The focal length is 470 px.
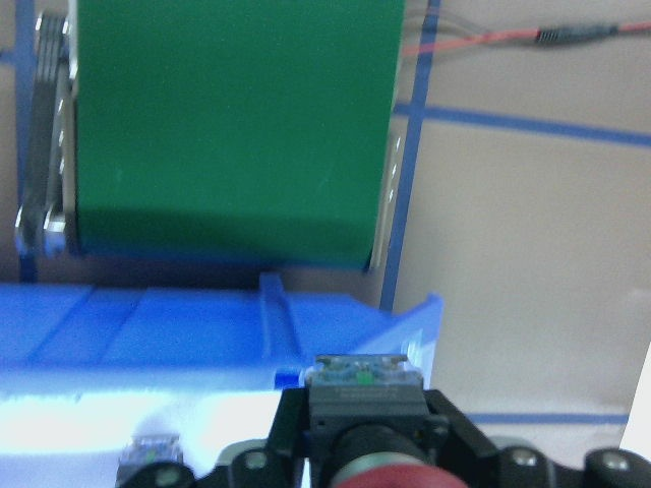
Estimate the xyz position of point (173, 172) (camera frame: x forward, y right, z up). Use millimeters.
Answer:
(229, -75, 35)

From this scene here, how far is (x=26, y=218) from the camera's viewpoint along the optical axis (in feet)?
0.74

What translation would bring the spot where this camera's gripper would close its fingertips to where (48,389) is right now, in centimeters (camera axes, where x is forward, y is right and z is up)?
(1.8, -11.7, 0.2)

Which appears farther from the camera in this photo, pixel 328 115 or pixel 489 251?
pixel 489 251

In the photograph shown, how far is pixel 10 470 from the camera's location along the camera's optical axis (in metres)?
0.30

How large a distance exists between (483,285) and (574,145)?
119 millimetres

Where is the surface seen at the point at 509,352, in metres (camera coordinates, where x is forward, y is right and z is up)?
(0.371, 0.142, -0.085)

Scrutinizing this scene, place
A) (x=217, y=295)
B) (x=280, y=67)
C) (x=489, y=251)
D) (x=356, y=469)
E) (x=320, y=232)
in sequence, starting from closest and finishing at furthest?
(x=356, y=469) → (x=280, y=67) → (x=320, y=232) → (x=217, y=295) → (x=489, y=251)

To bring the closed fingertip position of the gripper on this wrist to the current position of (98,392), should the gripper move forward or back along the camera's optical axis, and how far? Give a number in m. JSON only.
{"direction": "forward", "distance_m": 0.021}

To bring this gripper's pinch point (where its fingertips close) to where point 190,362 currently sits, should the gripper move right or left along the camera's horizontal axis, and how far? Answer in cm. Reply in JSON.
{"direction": "left", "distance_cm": 6.9}

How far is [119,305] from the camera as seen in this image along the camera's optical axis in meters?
0.27

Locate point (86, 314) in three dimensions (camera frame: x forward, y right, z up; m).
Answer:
(0.254, -0.129, -0.038)

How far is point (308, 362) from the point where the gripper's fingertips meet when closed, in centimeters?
4.6

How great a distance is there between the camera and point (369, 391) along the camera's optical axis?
0.14 m

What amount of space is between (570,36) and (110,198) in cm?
30.8

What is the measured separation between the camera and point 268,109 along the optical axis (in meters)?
0.23

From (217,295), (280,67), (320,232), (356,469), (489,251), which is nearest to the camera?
(356,469)

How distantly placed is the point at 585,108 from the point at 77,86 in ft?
1.05

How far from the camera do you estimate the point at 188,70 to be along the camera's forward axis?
220 mm

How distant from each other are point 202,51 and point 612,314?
36.0 cm

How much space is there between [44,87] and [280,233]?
13.3 centimetres

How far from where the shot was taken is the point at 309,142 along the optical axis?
237 mm

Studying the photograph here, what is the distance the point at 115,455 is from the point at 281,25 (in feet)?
0.93

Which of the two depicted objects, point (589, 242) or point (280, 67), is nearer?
point (280, 67)

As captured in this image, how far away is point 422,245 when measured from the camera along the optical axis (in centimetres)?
33.8

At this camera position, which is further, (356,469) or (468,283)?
(468,283)

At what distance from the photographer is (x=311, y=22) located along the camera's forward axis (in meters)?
0.22
